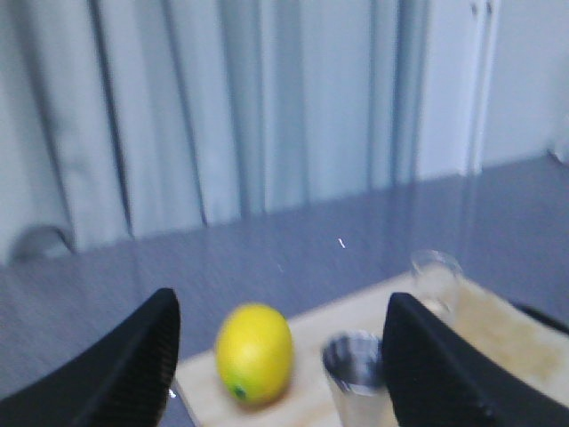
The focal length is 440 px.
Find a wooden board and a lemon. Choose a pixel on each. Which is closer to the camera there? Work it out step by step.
Wooden board: pixel (526, 347), depth ≈ 43.3 cm
Lemon: pixel (253, 342), depth ≈ 35.1 cm
Compare the depths: 35.1 < 43.3
Closer: lemon
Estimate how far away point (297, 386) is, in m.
0.387
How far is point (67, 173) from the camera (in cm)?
64.0
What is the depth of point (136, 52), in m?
0.607
